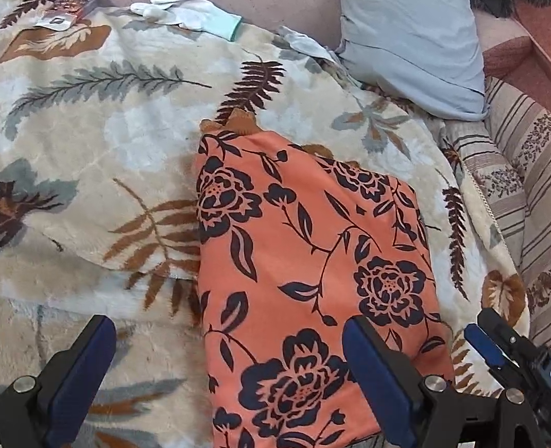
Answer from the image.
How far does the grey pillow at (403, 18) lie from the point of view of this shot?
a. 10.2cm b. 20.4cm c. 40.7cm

c

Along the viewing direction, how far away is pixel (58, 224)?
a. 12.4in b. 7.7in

b

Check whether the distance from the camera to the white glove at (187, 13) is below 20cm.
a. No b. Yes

a

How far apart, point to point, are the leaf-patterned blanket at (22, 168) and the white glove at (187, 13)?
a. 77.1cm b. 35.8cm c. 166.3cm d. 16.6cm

b

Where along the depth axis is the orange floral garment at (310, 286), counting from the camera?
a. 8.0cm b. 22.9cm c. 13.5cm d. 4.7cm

b

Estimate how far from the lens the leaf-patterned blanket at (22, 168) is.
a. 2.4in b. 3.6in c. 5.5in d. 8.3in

d

